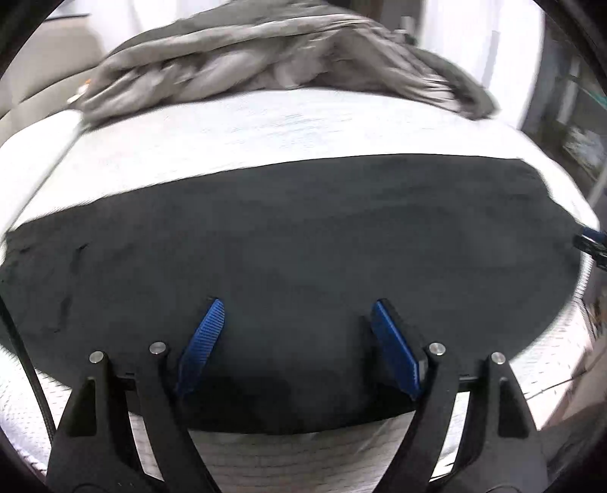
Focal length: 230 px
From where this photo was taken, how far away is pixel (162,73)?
That's 38.1 cm.
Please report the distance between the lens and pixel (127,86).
About 36.9 cm from the camera.
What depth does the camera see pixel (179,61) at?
The depth is 38.2 cm.
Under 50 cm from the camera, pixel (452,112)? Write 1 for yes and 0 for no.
0
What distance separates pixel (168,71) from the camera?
I'd say 38.7 cm.
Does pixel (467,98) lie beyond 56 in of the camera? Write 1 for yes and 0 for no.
0
